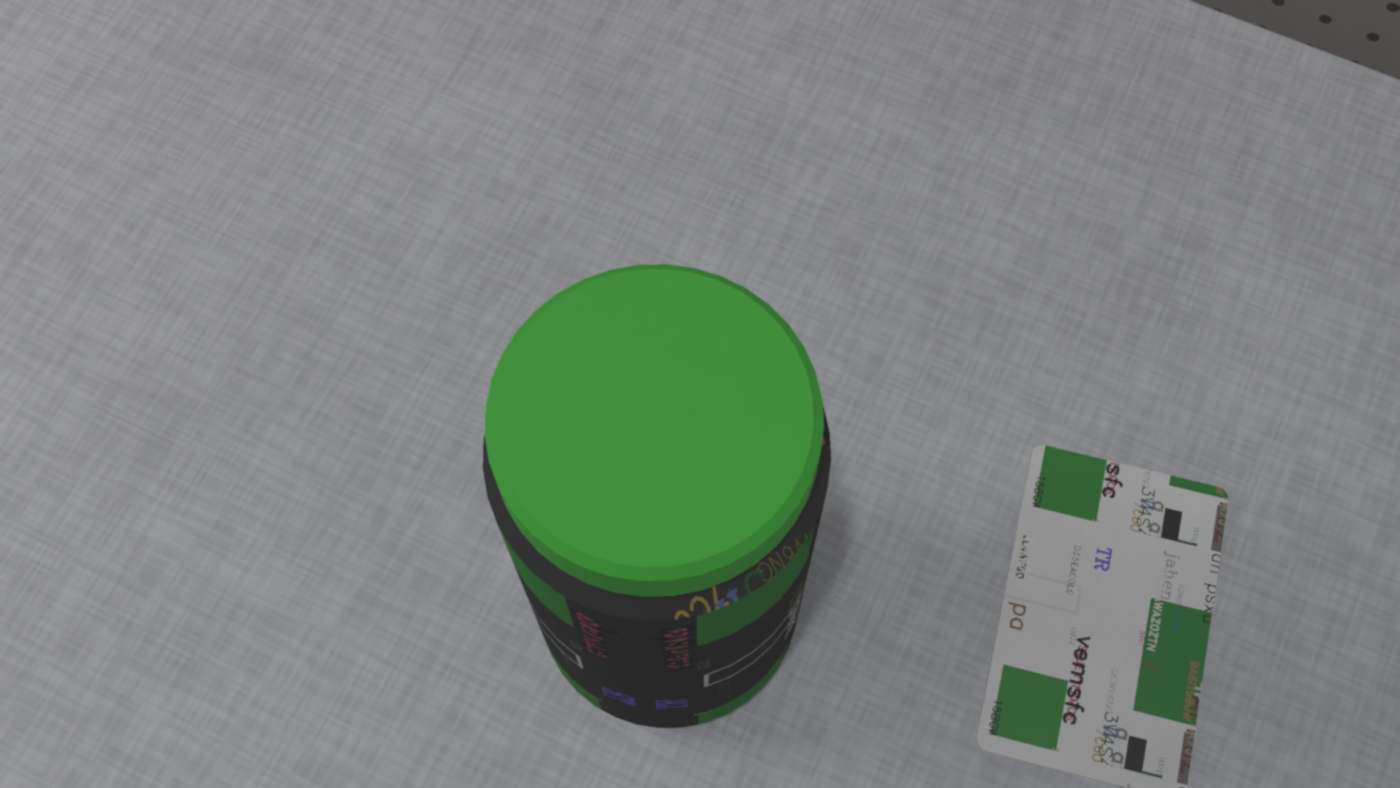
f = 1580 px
### Estimate how far from the lens the jar @ 659,487 is. (Unit: meters)
around 0.283 metres

### the camera and the card @ 1105,621 less than 0.3 metres apart? Return a boolean.
false

### Measure the jar @ 659,487 to the card @ 1105,621, straight line. (Unit: meters)
around 0.181 metres

### Estimate depth: the spot at 551,557. (Unit: meters)
around 0.287 metres

### which is deeper the spot at 1125,736 or the spot at 1284,103
the spot at 1284,103

### I want to know how far the spot at 662,299 is from the camera. (Unit: meters)
around 0.297 metres

### How far is the spot at 904,491 to the spot at 734,128? (Unit: meters)
around 0.123 metres

### How far away does the spot at 92,454 sit from the point where this was shot? (Unit: meters)
around 0.436 metres

